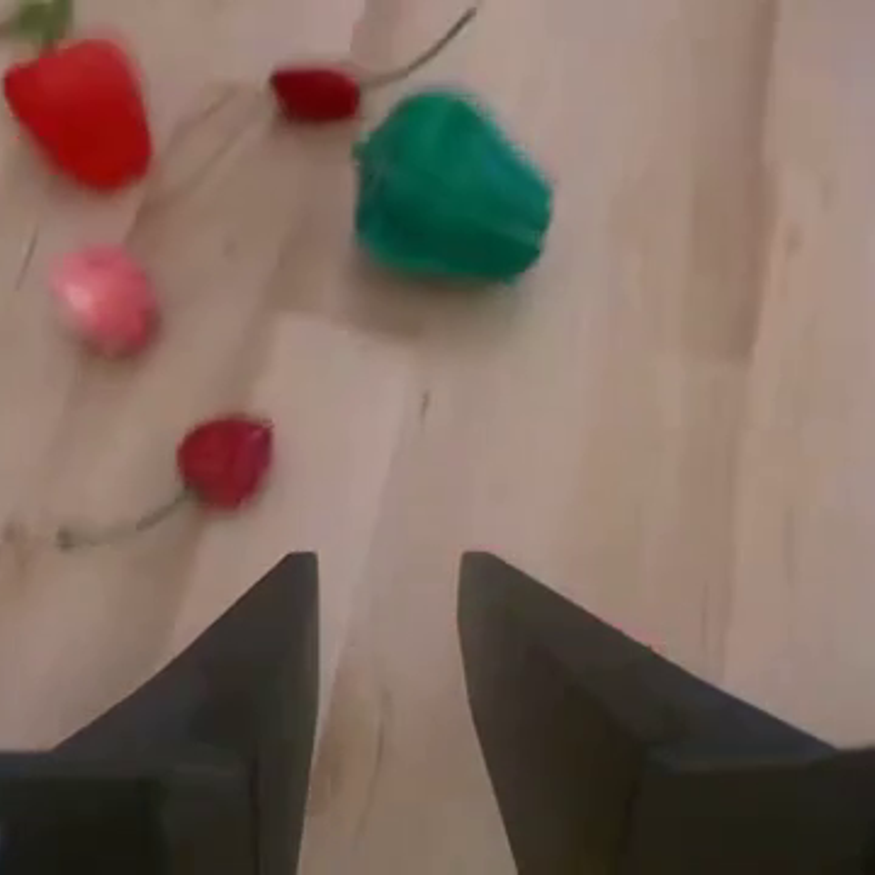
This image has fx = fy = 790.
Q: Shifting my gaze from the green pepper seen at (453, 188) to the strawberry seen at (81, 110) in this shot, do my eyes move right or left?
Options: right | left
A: left
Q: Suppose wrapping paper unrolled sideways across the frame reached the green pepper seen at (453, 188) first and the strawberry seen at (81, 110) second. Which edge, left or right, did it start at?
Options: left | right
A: right
